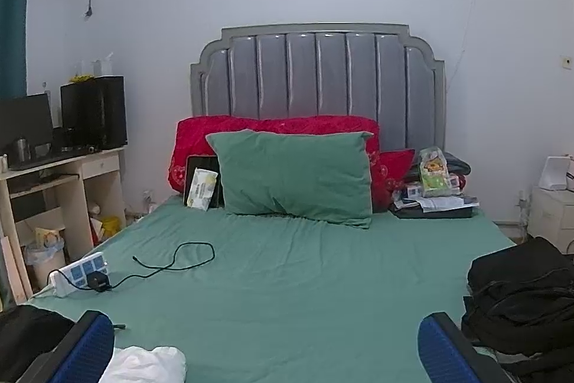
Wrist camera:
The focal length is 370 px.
On a centred gripper, which side is a bumper pad against the grey headboard near column 379, row 72 least needed, right or left?
Answer: left
Where would you grab the grey headboard near column 379, row 72, its left or right side, to pull it out toward the nearest side edge of the image?
Answer: right
